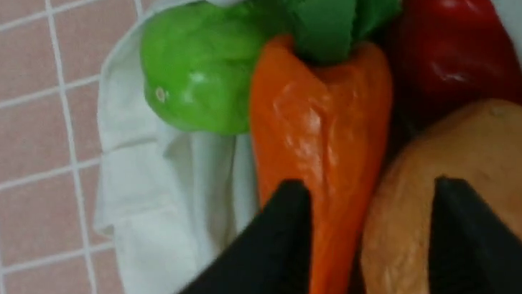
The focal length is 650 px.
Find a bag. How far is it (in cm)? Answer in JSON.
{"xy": [177, 202], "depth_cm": 21.5}
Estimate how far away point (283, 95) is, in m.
0.166
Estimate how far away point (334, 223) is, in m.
0.172
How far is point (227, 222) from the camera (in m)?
0.216
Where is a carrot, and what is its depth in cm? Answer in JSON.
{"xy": [321, 106], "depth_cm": 16.3}
